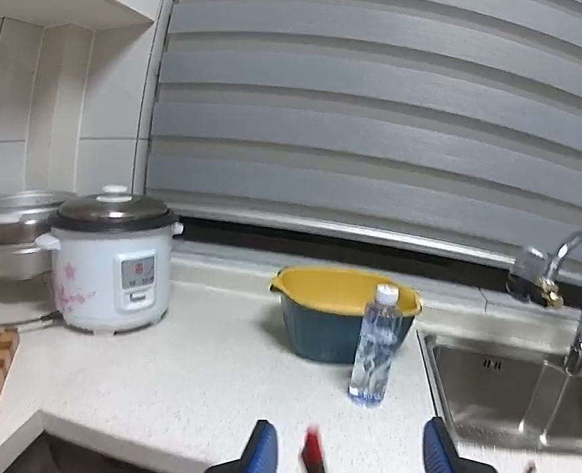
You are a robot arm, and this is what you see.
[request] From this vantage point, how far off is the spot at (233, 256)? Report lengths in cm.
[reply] Its depth is about 105.7 cm.
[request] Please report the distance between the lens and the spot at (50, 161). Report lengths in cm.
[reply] Approximately 94.2 cm.
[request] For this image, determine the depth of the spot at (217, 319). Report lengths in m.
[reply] About 0.835 m.
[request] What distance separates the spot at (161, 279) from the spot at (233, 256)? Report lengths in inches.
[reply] I'd say 12.6 in.
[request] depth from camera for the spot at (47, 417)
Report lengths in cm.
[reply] Maybe 46.7 cm.
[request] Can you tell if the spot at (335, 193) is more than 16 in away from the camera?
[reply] Yes
